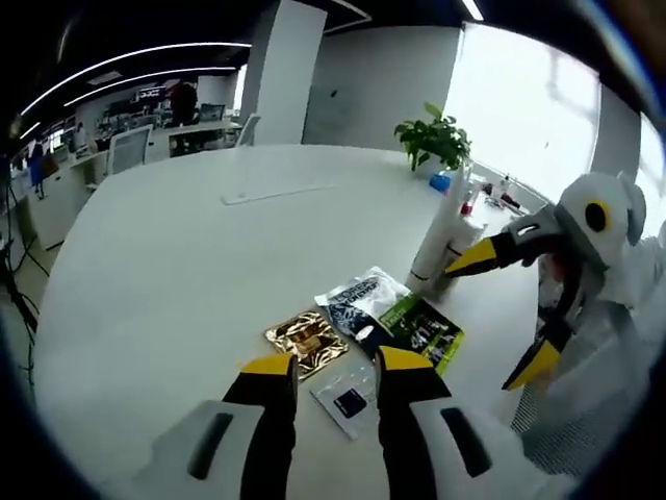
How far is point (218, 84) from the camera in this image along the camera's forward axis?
345.2 cm

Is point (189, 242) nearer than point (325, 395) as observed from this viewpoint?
No

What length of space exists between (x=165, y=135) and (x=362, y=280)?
2.326 m

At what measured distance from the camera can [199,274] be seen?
24.6cm

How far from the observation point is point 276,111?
242.1cm

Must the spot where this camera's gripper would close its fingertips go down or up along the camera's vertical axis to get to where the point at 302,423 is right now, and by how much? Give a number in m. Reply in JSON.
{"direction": "down", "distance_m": 0.091}

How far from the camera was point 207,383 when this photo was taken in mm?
145

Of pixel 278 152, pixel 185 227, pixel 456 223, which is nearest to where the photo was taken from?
pixel 456 223

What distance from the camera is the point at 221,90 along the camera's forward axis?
360.9 centimetres

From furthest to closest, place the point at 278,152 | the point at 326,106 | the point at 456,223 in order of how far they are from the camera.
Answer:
the point at 326,106, the point at 278,152, the point at 456,223

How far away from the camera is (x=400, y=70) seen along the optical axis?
2.034 metres

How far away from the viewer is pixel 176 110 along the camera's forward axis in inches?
81.47

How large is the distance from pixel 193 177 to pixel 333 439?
26.10 inches

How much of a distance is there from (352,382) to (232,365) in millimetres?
112

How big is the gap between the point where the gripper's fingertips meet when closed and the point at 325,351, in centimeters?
9.0

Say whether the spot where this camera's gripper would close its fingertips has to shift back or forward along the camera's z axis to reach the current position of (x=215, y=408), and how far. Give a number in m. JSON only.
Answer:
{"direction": "back", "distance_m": 0.075}

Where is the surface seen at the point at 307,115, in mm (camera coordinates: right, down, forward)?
(-513, -2328, 3285)

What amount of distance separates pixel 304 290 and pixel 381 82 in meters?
3.094

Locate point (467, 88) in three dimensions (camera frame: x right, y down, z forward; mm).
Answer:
(1433, -1779, 1610)

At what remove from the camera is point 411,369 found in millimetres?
79

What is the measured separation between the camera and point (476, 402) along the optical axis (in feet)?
0.521

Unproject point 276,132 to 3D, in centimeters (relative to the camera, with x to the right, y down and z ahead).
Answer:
(-82.7, -159.1, 262.1)

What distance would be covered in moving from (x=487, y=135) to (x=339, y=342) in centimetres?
253.5

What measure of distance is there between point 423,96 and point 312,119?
6.365ft

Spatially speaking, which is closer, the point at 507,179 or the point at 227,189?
the point at 227,189

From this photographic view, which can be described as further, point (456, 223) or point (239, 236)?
point (239, 236)

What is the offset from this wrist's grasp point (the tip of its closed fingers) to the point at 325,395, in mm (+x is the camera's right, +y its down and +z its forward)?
(-8, 76, 39)
